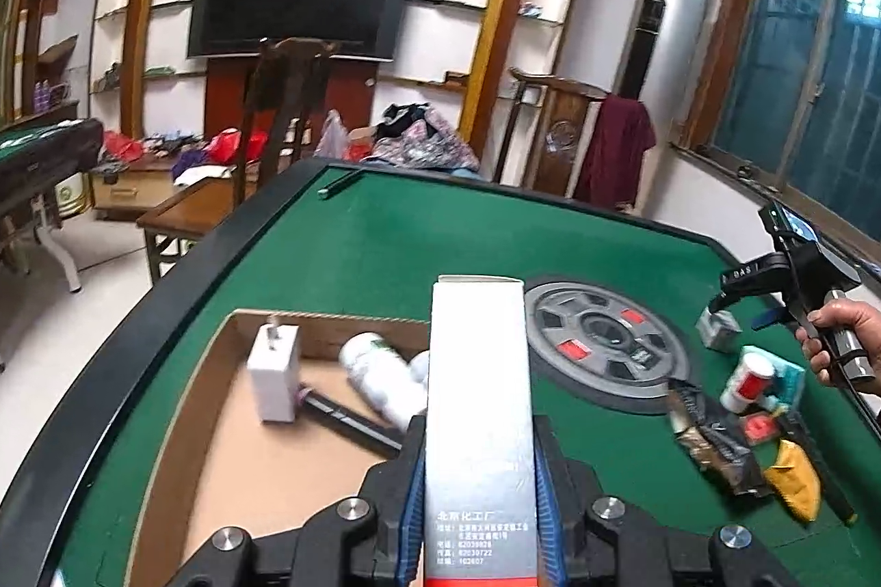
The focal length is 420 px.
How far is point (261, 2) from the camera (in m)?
1.510
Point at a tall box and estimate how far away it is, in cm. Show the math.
Pixel: (481, 440)
Edge pixels: (426, 442), (533, 444)
Span in pixels = sqrt((533 - 426)^2 + (444 - 442)^2) = 107 px
True span: about 2.7 cm
Distance = focal length * true span / span in pixels = 420 * 2.7 / 107 = 10.6 cm
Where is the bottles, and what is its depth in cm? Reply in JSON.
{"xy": [384, 372], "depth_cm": 26.7}
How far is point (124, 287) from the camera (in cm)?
134.1
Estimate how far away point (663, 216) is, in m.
2.126
